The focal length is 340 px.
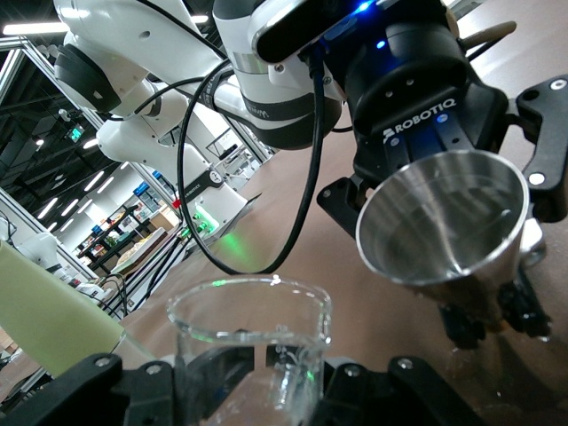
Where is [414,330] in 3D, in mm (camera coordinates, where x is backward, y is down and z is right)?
(-226, 77, 85)

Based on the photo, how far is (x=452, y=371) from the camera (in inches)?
7.33

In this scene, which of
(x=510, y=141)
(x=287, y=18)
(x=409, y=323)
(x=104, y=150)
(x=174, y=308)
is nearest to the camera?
(x=174, y=308)

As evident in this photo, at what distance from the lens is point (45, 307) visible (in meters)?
0.325

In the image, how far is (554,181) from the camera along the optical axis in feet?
0.383

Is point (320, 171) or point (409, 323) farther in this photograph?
point (320, 171)

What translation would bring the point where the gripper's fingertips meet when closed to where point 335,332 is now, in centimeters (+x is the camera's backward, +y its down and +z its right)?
(-11.6, 3.6, 5.1)

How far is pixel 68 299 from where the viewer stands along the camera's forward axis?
341 millimetres

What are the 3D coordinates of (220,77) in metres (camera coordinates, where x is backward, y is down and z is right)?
(-0.410, -0.164, -0.079)

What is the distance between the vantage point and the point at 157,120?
32.78 inches

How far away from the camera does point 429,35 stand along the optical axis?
18.9 centimetres

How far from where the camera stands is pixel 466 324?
13.2 cm

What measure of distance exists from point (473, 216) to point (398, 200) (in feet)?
0.081

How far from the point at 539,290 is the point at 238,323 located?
0.553 feet

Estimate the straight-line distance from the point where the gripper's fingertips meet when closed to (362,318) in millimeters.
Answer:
130

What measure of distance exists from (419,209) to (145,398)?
104 millimetres

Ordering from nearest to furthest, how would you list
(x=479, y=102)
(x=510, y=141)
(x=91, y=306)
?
(x=479, y=102)
(x=510, y=141)
(x=91, y=306)

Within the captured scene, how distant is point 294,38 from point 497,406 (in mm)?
228

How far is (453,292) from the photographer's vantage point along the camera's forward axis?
0.103 metres

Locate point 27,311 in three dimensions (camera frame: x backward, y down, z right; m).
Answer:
(-0.320, 0.091, -0.244)

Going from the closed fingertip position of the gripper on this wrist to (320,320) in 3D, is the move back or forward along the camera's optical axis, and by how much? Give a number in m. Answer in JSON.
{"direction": "back", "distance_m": 0.022}

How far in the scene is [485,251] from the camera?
0.110 metres

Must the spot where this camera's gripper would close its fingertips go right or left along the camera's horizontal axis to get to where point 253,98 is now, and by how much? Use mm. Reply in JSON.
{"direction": "left", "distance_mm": 22}

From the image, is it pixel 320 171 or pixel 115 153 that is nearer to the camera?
pixel 320 171

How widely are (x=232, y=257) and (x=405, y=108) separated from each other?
51.1 cm

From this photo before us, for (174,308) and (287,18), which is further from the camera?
(287,18)

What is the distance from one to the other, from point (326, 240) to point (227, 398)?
34.4 cm
